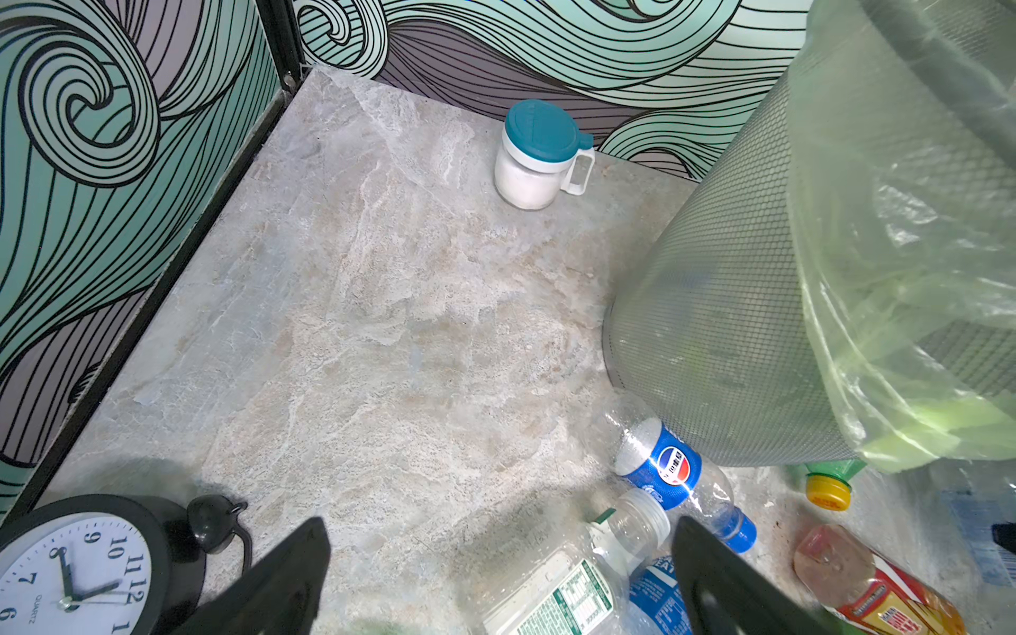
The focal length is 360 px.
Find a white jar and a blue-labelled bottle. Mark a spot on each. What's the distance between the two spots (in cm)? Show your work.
White jar: at (545, 142), depth ≈ 37.7 cm
Blue-labelled bottle: at (626, 435), depth ≈ 28.9 cm
Difference across the image ≈ 27.0 cm
Depth difference = 37.7 - 28.9 = 8.8 cm
Total distance = √(difference across the image² + depth difference²) = √(27.0² + 8.8²) = 28.4 cm
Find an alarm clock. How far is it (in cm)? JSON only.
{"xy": [100, 559], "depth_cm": 20.9}
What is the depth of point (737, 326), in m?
0.226
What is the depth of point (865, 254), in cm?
14.0
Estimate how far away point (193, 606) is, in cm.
22.5
